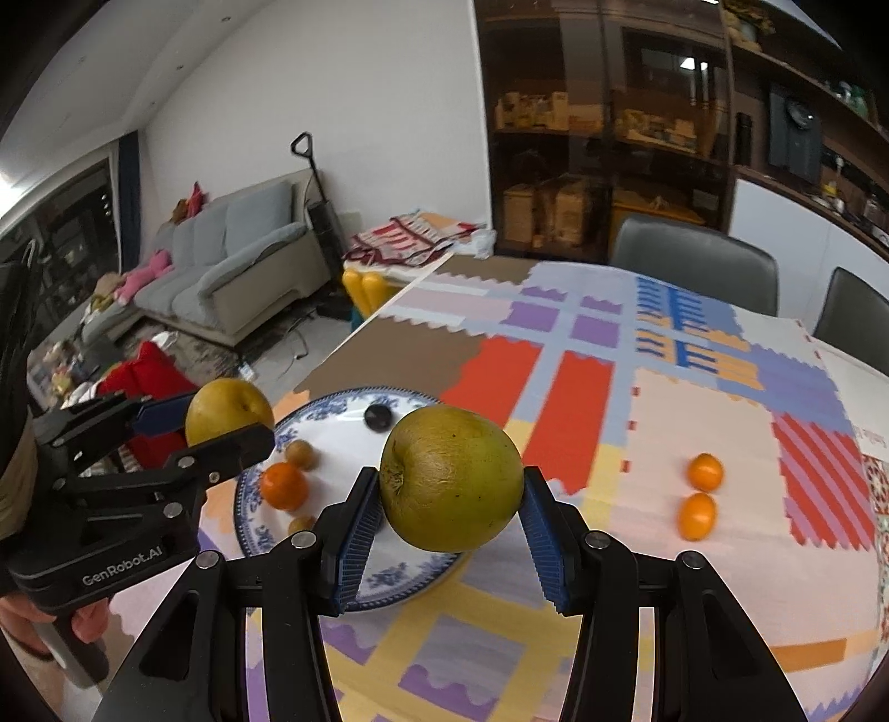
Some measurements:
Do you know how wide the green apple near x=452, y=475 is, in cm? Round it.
~4 cm

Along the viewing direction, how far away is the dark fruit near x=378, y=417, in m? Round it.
~0.30 m

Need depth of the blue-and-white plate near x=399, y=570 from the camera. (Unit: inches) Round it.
~8 in

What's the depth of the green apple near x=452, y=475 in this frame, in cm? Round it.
~9 cm

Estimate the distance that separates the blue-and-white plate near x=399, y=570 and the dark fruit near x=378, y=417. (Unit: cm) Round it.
~14 cm

